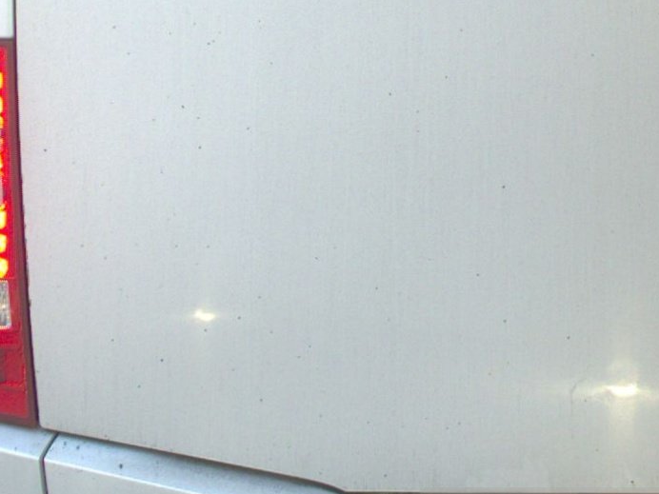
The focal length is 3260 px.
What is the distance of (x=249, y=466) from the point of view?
5.77 m

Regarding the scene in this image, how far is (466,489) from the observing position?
575cm

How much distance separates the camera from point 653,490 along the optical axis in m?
5.71

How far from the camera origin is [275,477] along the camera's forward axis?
5.77 metres
